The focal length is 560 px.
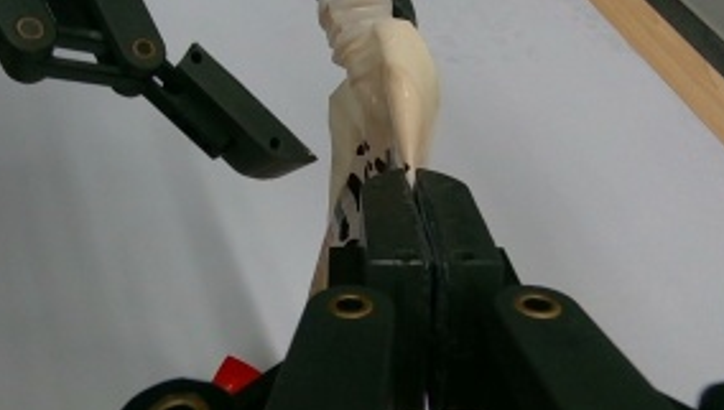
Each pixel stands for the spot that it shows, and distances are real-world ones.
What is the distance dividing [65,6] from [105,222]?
0.194m

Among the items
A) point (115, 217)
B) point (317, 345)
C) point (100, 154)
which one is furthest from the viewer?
point (100, 154)

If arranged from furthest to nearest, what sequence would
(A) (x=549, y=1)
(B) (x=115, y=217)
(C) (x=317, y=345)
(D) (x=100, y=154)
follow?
1. (A) (x=549, y=1)
2. (D) (x=100, y=154)
3. (B) (x=115, y=217)
4. (C) (x=317, y=345)

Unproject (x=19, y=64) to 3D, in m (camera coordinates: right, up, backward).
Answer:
(-0.075, 0.031, -0.119)

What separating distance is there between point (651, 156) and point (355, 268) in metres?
0.371

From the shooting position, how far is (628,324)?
32.0 cm

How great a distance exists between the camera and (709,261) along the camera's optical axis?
351 mm

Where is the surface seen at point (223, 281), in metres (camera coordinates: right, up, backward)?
(-0.075, -0.041, -0.300)

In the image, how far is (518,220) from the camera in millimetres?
347

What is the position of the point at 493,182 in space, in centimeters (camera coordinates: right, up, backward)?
(8.5, 1.5, -36.1)

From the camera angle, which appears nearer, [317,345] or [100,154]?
[317,345]

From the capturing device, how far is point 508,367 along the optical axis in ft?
0.213

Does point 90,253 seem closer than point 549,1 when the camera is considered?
Yes

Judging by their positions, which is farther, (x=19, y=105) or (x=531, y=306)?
(x=19, y=105)

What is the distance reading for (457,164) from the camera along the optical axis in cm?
36.4

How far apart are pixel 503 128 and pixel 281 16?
186 mm

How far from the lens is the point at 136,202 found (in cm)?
31.8

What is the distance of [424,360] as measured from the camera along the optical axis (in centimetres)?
8.0

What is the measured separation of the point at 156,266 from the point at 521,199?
223 millimetres

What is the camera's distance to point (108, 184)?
0.321 m

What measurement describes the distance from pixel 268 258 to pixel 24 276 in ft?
0.412

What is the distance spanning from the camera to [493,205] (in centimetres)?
35.1

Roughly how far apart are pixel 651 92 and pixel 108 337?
1.351 feet
